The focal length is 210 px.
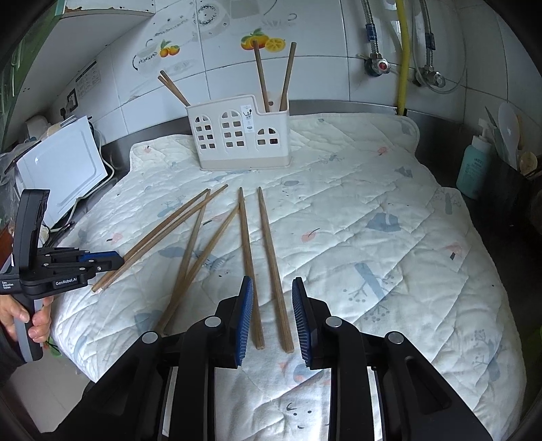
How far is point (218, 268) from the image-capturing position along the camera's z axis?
20.4 cm

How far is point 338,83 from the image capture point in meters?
0.36

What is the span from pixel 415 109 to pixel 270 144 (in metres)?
0.36

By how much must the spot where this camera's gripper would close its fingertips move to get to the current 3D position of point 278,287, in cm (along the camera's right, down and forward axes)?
(0.6, 1.3, 4.8)

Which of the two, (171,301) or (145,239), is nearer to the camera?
(171,301)

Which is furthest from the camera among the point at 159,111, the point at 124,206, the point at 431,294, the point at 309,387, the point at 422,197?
the point at 159,111

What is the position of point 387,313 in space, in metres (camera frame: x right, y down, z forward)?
(0.096, 0.068, 0.143)

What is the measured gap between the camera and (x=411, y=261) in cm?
17.7

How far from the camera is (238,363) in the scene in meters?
0.07

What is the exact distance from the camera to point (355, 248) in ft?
0.67

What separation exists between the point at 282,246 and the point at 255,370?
0.422ft

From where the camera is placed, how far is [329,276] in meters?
0.18

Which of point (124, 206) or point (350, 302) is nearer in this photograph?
point (350, 302)

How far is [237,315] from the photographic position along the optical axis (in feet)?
0.28

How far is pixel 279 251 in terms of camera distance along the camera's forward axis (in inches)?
8.44

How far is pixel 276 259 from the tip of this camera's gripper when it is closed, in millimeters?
78

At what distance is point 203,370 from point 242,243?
0.18 meters

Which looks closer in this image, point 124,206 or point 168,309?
point 168,309

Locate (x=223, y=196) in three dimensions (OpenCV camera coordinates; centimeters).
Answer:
(-7.3, -5.2, 31.3)

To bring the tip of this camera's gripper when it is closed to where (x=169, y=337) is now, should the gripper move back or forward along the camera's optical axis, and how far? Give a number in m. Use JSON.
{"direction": "back", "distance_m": 0.058}

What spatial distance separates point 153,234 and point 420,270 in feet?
1.08

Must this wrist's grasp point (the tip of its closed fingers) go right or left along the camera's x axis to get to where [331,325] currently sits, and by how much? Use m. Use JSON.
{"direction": "right", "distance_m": 0.023}

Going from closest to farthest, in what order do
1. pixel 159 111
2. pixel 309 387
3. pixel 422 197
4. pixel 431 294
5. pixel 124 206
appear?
pixel 309 387 → pixel 431 294 → pixel 422 197 → pixel 124 206 → pixel 159 111

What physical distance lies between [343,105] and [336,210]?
0.28 metres

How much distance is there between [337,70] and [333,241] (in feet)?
1.26

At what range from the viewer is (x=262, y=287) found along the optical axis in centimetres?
18.3

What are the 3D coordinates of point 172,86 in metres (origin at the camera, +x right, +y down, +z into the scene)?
(-0.183, -0.270, 0.289)
